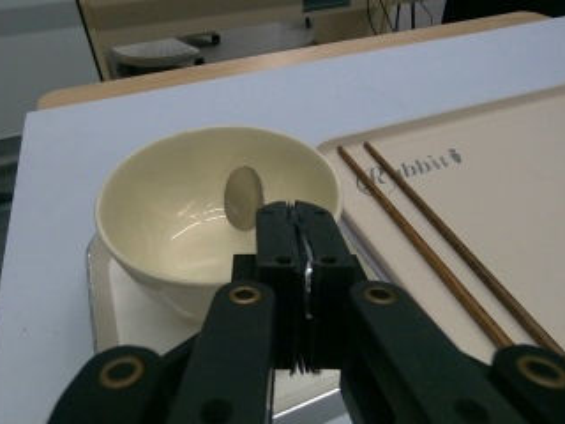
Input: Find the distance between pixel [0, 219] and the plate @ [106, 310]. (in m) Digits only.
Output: 1.187
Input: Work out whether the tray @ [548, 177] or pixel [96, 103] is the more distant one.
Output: pixel [96, 103]
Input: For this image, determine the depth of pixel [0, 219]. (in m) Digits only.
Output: 1.105
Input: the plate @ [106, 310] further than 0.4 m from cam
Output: no
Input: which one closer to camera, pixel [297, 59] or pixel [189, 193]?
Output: pixel [189, 193]
